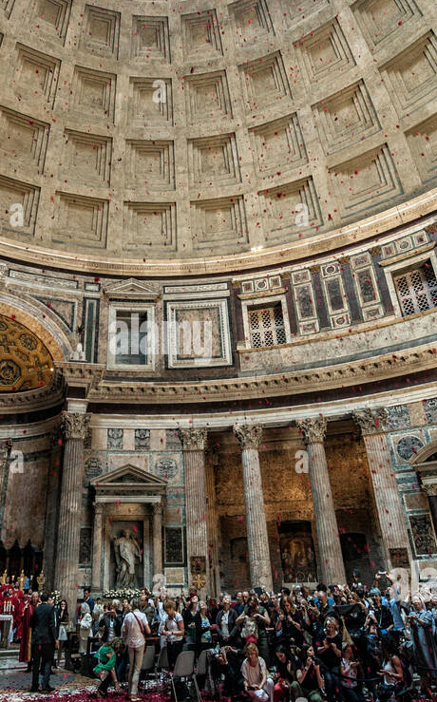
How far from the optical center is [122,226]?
25.3 m

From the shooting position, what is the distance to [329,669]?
30.4 ft

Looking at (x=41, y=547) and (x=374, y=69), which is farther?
(x=374, y=69)

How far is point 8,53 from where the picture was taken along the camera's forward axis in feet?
78.4

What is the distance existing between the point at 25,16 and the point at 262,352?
19.6 meters

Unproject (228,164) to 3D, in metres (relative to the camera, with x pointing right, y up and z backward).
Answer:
(0.29, 9.38, -26.89)

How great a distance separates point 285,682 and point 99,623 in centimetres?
590

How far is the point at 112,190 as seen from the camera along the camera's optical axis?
25.4m

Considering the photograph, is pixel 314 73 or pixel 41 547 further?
pixel 314 73

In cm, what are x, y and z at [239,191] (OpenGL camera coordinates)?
(85, 782, -2617)

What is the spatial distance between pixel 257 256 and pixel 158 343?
627 cm

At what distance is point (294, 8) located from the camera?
1043 inches

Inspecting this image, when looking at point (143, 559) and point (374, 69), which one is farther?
point (374, 69)

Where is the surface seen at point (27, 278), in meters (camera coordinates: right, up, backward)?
(-8.56, 3.14, -21.90)

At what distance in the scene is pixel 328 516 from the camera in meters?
19.5

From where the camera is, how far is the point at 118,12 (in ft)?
86.7

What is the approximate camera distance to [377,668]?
9.97 m

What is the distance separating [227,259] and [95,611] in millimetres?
16204

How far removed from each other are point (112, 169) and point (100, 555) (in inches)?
719

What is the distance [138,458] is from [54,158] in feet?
49.4

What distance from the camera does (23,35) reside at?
2437 cm
